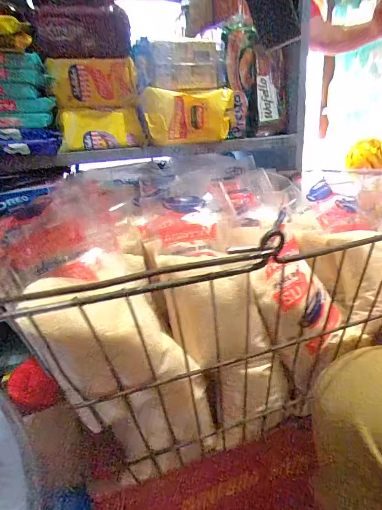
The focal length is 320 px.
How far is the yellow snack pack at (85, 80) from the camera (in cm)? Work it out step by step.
Opposite edges: (52, 84), (136, 83)
Real size ≈ 11.0 cm
Apparent size = √((136 − 52)² + (84 − 83)²) = 84 px
Distance from the camera = focal length × real size / apparent size = 320 × 11.0 / 84 = 41.9 cm
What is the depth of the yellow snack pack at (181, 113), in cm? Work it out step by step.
Opposite edges: (143, 113), (233, 113)
Real size ≈ 12.8 cm
Apparent size = 233 − 143 = 90 px
Distance from the camera = focal length × real size / apparent size = 320 × 12.8 / 90 = 45.5 cm
